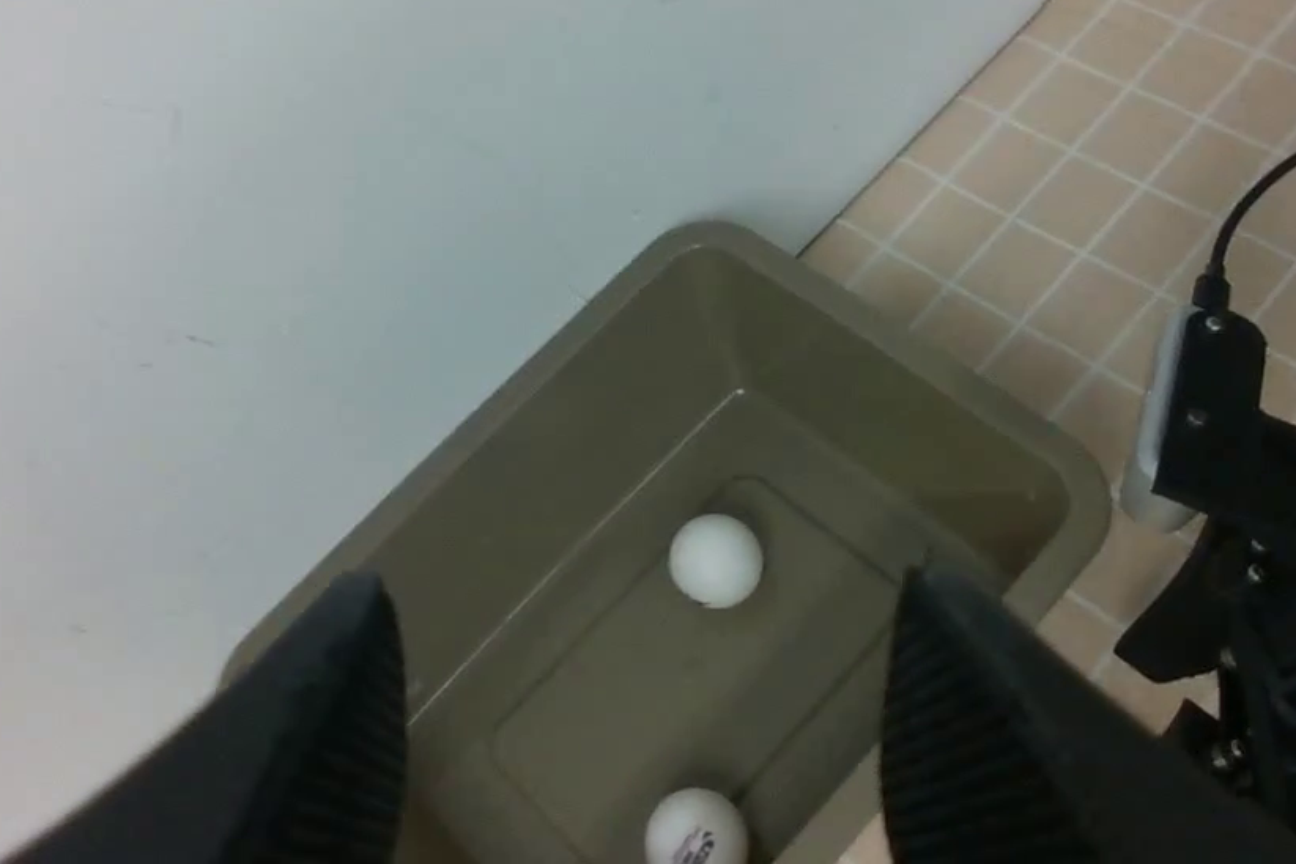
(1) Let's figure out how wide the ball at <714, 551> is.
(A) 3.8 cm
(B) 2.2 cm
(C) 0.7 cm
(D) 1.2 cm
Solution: (A) 3.8 cm
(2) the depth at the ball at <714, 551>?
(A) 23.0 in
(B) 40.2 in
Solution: (A) 23.0 in
